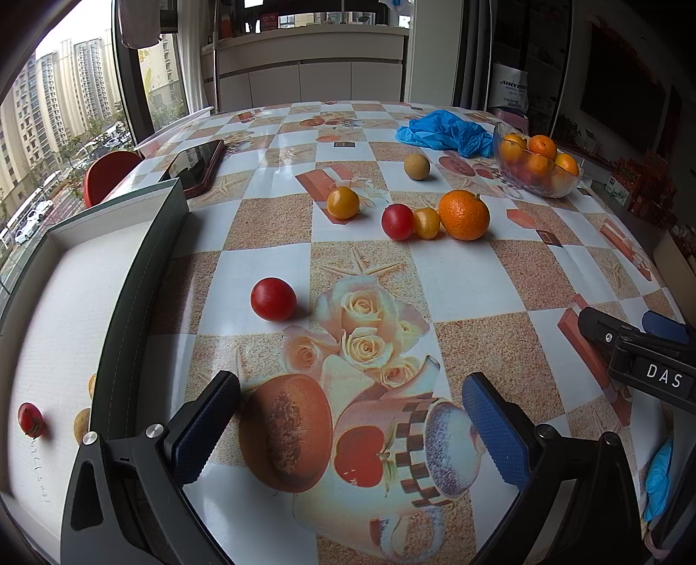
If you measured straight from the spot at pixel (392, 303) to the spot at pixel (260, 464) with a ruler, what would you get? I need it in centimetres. That's roughly 10.3 cm.
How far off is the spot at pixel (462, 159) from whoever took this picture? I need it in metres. 0.281 m, roughly.
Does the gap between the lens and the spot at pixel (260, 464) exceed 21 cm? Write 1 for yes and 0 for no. 0
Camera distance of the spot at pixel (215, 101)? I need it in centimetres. The depth is 102.8 cm.
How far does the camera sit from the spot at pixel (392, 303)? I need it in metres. The depth is 0.143 m.
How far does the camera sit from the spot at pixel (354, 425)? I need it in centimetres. About 10.4 cm.
